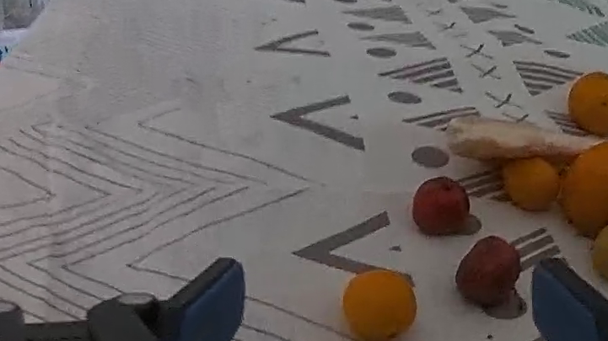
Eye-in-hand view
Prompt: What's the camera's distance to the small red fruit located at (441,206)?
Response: Around 25.2 centimeters.

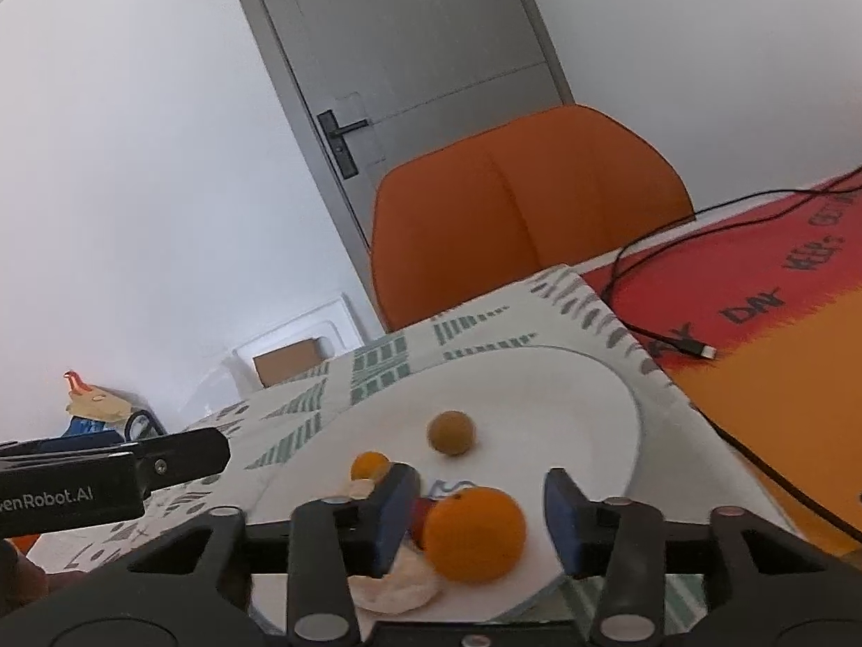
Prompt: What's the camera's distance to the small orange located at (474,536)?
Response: Around 19.5 centimeters.

